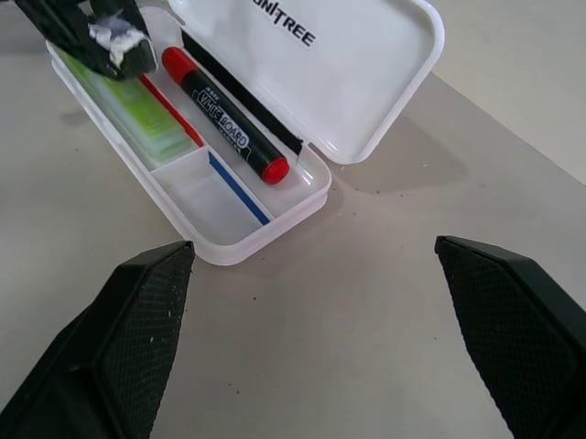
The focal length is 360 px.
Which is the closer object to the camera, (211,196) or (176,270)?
(176,270)

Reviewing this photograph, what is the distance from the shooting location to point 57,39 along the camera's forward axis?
155 mm

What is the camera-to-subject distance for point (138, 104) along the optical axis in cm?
21.0

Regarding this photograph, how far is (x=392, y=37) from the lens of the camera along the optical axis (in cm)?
17.2

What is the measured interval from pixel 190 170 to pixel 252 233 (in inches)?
2.31

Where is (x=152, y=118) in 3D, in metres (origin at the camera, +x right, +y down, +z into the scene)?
(-0.078, -0.058, 0.206)

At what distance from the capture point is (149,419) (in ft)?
0.232

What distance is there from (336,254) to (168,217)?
90 mm

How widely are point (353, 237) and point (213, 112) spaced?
0.112 m

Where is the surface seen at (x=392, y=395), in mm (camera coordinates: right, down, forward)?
(44, 75, 153)

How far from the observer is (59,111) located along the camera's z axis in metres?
0.216

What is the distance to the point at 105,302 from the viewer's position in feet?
0.212

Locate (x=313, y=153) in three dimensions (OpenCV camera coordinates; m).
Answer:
(0.014, -0.038, 0.209)

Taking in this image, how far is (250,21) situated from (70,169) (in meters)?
0.139

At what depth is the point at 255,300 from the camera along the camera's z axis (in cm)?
17.4

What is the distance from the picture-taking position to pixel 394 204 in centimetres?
21.9

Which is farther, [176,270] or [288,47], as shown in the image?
[288,47]

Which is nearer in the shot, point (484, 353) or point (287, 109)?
point (484, 353)

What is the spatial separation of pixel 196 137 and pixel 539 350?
188 millimetres

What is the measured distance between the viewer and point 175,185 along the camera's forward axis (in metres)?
0.200

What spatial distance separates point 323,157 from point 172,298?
164mm
